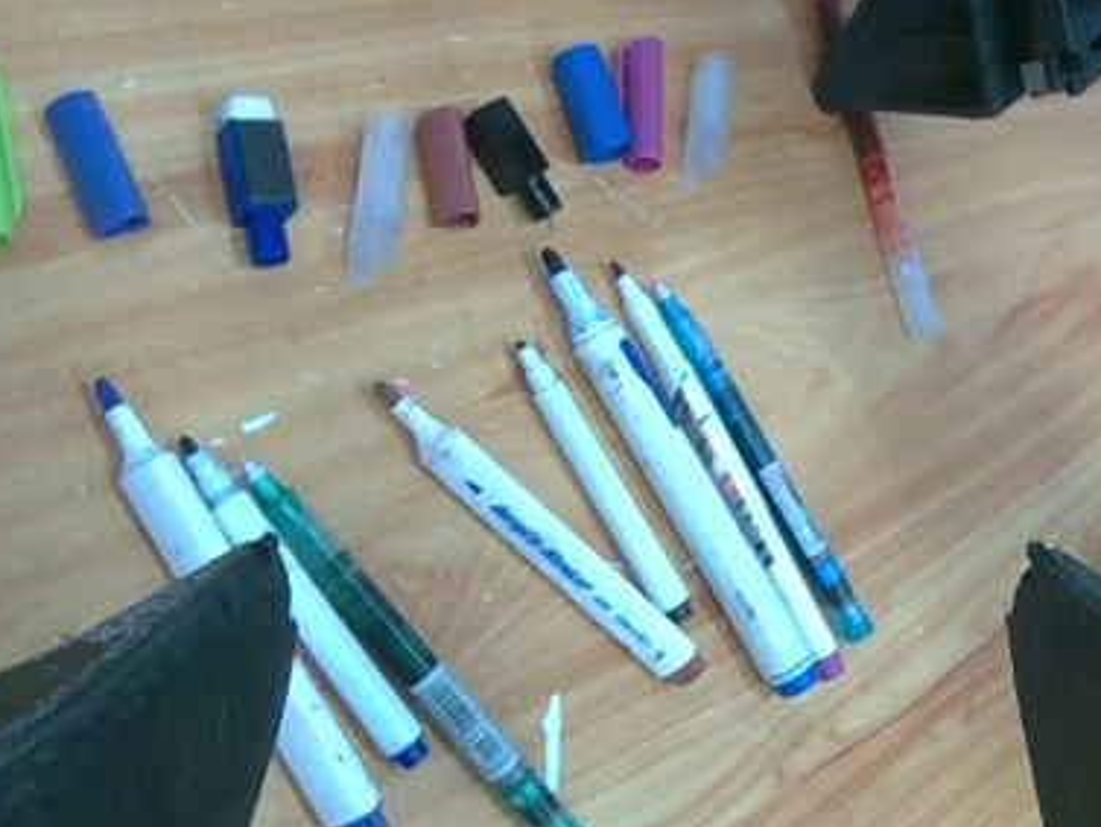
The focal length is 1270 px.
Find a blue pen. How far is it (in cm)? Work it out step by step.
Pixel: (854, 620)
Opposite edges: (664, 284), (863, 638)
Size in the image = sqrt((863 - 664)**2 + (638 - 284)**2) = 406 px
Physical size ~ 11.9 cm
Depth = focal length * physical size / size in the image = 1270 * 11.9 / 406 = 37.2 cm
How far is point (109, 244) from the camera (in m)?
0.275
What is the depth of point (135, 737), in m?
0.104
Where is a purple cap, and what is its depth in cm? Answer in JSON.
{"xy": [646, 56], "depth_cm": 37.8}
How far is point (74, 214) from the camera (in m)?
0.272
